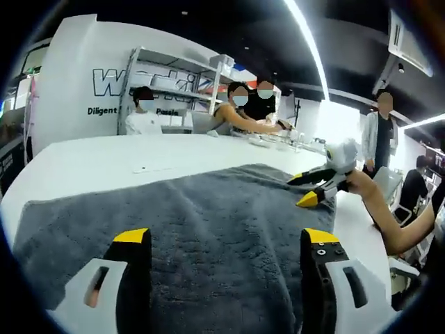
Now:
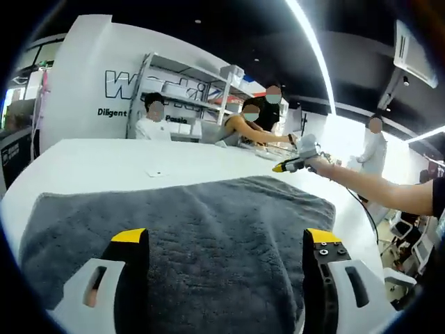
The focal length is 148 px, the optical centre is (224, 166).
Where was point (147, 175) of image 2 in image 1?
[131, 171]
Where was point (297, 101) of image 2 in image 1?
[289, 88]
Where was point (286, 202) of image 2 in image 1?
[281, 191]
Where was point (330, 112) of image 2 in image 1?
[324, 98]
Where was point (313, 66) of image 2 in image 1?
[305, 53]
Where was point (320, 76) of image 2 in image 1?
[312, 63]
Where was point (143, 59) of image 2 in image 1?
[130, 54]
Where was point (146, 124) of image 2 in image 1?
[135, 119]
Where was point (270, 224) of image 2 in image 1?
[264, 219]
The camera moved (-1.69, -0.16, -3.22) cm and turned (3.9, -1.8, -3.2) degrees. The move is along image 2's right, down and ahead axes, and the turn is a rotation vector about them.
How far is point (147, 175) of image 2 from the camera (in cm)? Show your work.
Match in image 1: (131, 171)
Lens distortion: too large to triangulate
Depth by eye ≈ 35.0 cm
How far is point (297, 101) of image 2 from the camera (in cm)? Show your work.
Match in image 1: (289, 88)
Lens distortion: too large to triangulate
Depth by eye ≈ 507.5 cm
